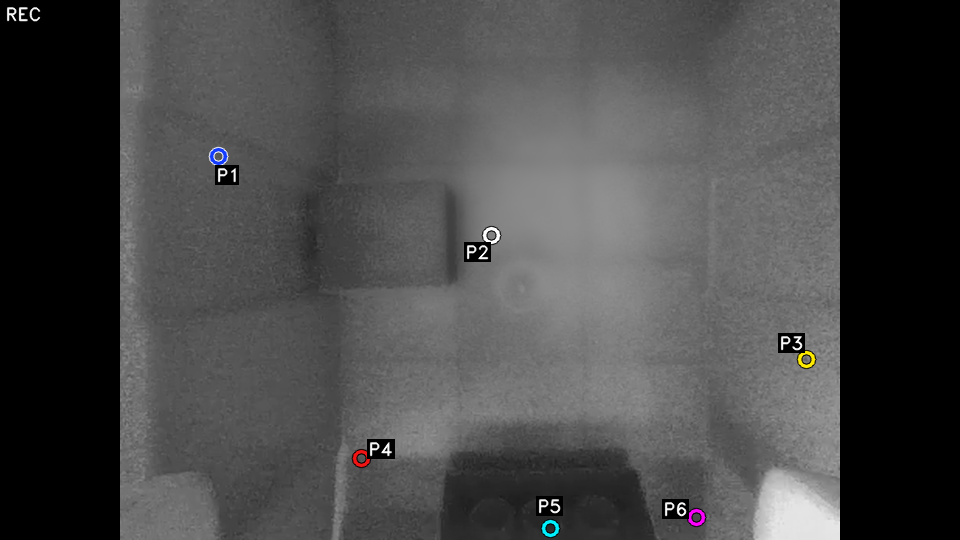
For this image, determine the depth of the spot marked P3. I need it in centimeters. 14.3
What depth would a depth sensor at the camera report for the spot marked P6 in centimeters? 20.4
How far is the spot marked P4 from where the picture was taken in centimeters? 20.9
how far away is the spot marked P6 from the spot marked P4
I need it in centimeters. 11.6
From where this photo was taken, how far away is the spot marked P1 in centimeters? 12.6
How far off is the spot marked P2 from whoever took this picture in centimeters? 20.5
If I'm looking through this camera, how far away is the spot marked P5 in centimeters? 17.3
